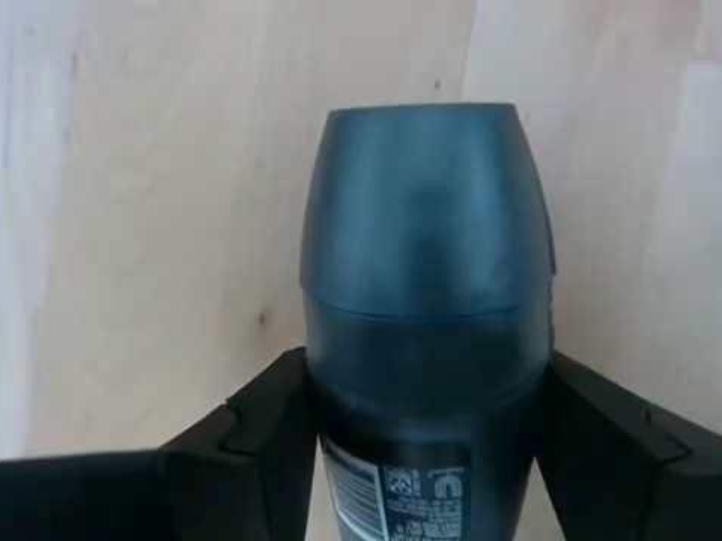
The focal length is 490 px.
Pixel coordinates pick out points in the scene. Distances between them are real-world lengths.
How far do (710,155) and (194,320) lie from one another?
0.382 ft

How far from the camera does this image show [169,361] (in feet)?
0.369

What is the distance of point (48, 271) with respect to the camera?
11.4 centimetres

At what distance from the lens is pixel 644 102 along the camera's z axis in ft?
0.323

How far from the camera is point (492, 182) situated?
0.232 feet

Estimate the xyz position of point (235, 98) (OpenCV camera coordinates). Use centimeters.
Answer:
(-2.7, -3.7, 10.7)

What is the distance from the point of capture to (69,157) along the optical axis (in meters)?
0.112

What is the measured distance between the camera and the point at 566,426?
79mm

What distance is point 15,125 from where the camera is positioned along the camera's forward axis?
0.112m

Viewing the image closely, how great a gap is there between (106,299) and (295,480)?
0.067 metres

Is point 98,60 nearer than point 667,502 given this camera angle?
No

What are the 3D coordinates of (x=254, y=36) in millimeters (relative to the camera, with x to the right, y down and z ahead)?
(-23, -50, 106)

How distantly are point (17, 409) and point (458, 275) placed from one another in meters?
0.111

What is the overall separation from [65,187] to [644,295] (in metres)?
0.130

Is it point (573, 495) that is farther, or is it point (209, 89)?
point (209, 89)

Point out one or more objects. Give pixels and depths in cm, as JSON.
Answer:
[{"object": "dark bottle", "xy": [427, 302], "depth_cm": 7.0}]

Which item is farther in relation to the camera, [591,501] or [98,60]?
[98,60]

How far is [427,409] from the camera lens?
0.243 feet
